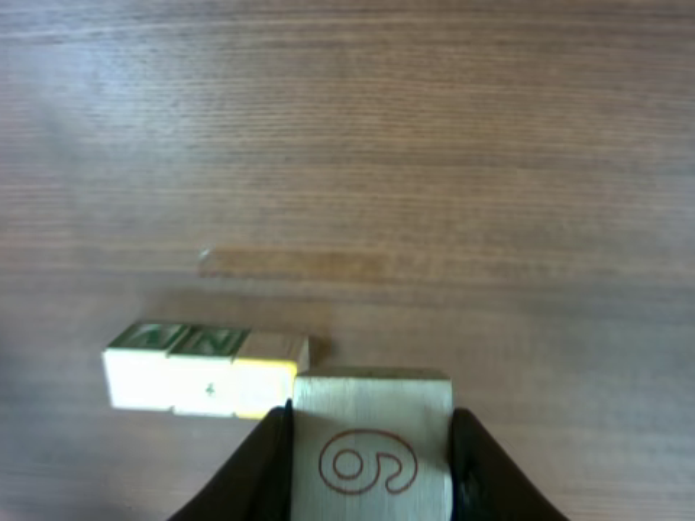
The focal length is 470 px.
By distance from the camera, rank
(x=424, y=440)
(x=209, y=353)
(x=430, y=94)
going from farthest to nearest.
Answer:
(x=209, y=353) → (x=430, y=94) → (x=424, y=440)

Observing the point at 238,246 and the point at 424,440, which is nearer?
the point at 424,440

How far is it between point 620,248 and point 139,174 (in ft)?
0.737

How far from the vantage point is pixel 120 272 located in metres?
0.238

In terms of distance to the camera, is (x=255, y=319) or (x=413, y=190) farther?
(x=255, y=319)

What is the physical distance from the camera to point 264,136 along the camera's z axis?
211mm

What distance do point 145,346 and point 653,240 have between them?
0.239 meters

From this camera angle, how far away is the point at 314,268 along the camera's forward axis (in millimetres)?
227

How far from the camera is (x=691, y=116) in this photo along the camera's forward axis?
0.190 meters

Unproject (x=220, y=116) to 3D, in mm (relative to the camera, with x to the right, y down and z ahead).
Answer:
(-55, -63, 210)

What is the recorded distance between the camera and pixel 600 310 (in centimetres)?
21.9

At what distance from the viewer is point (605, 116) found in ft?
0.634

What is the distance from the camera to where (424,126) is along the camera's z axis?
0.664ft

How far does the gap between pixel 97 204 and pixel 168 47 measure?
0.266 feet

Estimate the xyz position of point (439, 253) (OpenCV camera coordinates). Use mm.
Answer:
(43, -3, 219)

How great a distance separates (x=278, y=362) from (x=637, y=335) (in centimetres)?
17.3

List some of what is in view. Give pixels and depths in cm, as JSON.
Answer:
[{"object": "red outlined numeral", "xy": [371, 434], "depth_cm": 8.8}, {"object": "yellow wooden cube", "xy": [272, 356], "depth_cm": 21.6}]

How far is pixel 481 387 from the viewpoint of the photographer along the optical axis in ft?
0.782
